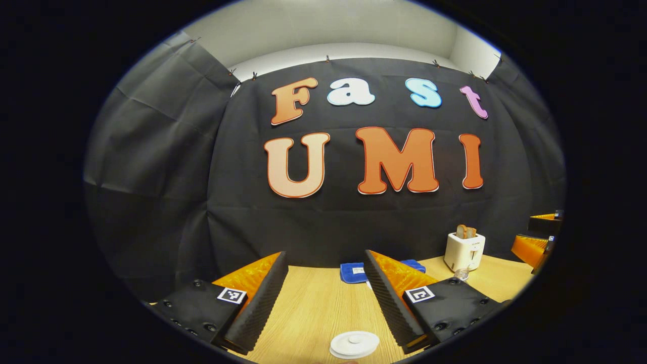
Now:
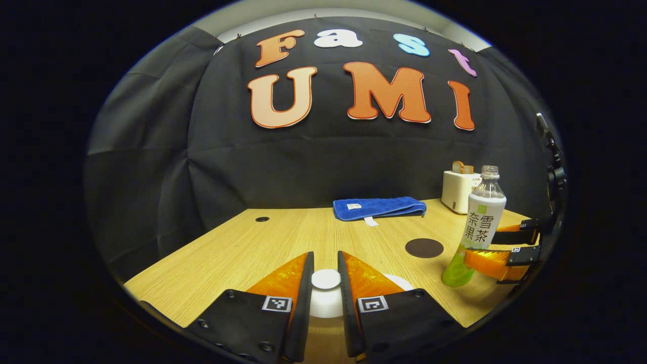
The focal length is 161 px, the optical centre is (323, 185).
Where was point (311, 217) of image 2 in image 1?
[318, 277]
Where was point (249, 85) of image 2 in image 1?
[266, 146]
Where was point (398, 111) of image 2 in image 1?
[407, 183]
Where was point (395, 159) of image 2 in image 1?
[401, 227]
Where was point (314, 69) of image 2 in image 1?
[327, 135]
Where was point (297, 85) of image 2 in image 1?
[311, 154]
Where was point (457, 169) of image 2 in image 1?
[460, 233]
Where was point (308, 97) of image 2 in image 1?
[321, 169]
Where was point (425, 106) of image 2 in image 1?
[434, 172]
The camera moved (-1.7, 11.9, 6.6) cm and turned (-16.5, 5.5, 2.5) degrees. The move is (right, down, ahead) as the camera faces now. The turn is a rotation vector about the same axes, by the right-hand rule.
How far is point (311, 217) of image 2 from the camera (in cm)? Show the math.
In image 1: (318, 277)
Lens distortion: too large to triangulate
Depth ≈ 58.3 cm
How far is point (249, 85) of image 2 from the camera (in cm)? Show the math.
In image 1: (266, 146)
Lens distortion: too large to triangulate
Depth ≈ 51.6 cm
